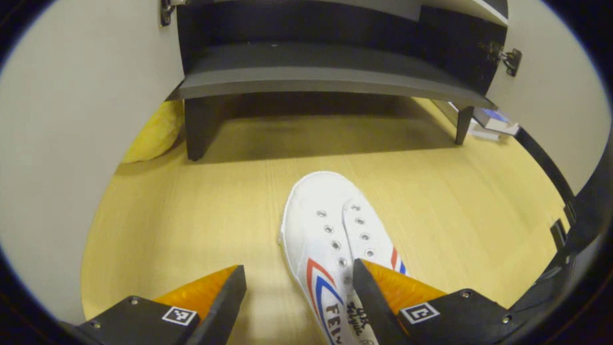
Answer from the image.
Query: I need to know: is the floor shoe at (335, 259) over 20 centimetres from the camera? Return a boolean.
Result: false
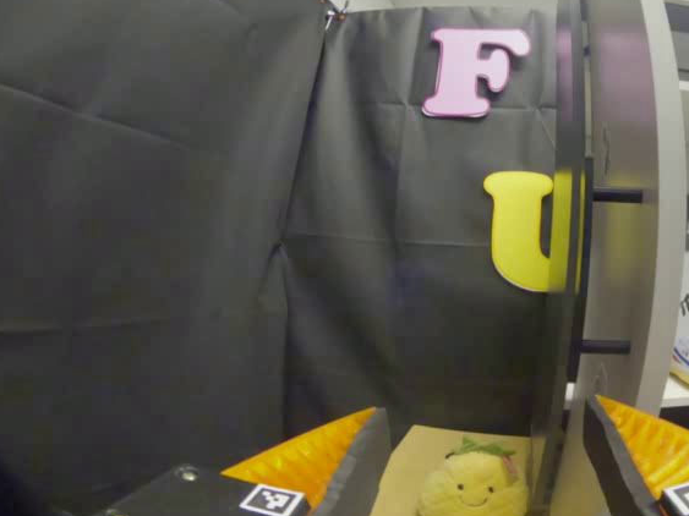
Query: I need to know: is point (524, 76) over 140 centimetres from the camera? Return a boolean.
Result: false
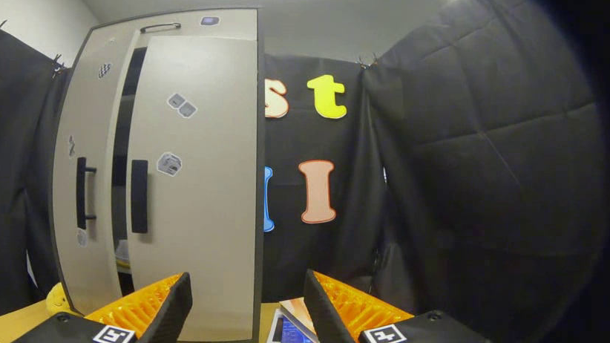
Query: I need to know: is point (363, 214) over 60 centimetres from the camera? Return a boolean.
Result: true
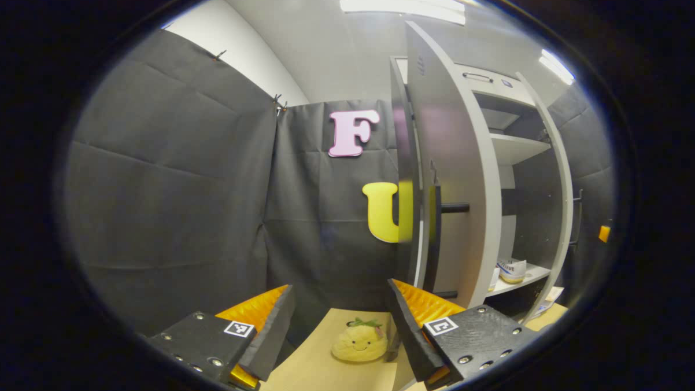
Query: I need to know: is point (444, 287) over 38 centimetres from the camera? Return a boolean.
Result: false
